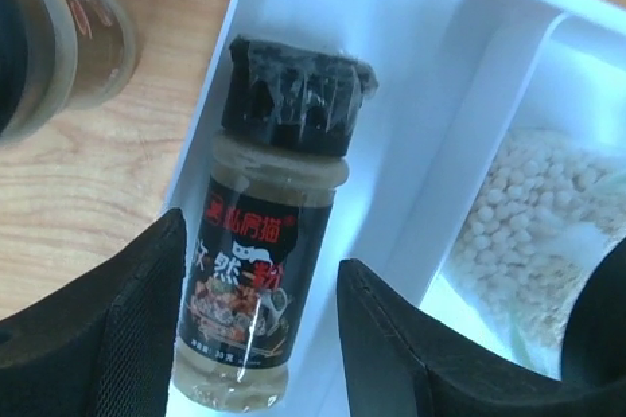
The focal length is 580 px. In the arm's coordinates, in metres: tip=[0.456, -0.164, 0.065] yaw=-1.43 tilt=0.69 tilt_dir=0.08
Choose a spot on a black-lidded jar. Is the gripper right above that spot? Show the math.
Black-lidded jar: pixel (298, 89)
Spot straight below the gripper: (260, 262)
Offset right in the image: about 0.008 m
Offset up in the image: about 0.044 m
Image right, in the arm's axes = (cos(yaw), sin(yaw)) = (cos(-1.43), sin(-1.43)) = (0.140, -0.990)
Image up, in the arm's axes = (-sin(yaw), cos(yaw)) = (0.990, 0.140)
Move = offset right * image right + offset up * image up = 0.008 * (0.140, -0.990) + 0.044 * (0.990, 0.140) = (0.045, -0.002) m
Goal = tip + move = (0.456, -0.164) + (0.045, -0.002) = (0.501, -0.166) m
Distance to move = sqrt(0.045^2 + (-0.002)^2) = 0.045 m
Lined up (within 0.02 m)? 0.045 >= 0.02, so no
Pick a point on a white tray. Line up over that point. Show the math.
White tray: pixel (497, 51)
Spot straight below the gripper: (260, 262)
Offset right in the image: about 0.071 m
Offset up in the image: about 0.057 m
Image right, in the arm's axes = (cos(yaw), sin(yaw)) = (cos(-1.43), sin(-1.43)) = (0.140, -0.990)
Image up, in the arm's axes = (-sin(yaw), cos(yaw)) = (0.990, 0.140)
Move = offset right * image right + offset up * image up = 0.071 * (0.140, -0.990) + 0.057 * (0.990, 0.140) = (0.066, -0.062) m
Goal = tip + move = (0.456, -0.164) + (0.066, -0.062) = (0.522, -0.226) m
Distance to move = sqrt(0.066^2 + (-0.062)^2) = 0.091 m
Lined up already (within 0.02 m)? 0.091 >= 0.02, so no
